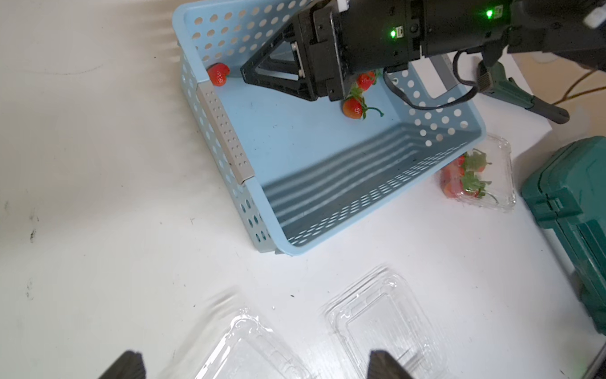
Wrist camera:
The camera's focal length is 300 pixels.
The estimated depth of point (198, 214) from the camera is 27.5 centimetres.
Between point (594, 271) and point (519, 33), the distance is 40.6 centimetres.
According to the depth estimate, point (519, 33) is 23.4 centimetres from the camera.
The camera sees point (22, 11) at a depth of 24.8 centimetres.
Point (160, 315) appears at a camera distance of 23.6 centimetres.
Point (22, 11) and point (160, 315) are 29.7 centimetres apart.
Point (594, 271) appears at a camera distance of 47.8 centimetres.
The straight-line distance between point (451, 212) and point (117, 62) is 43.7 centimetres.
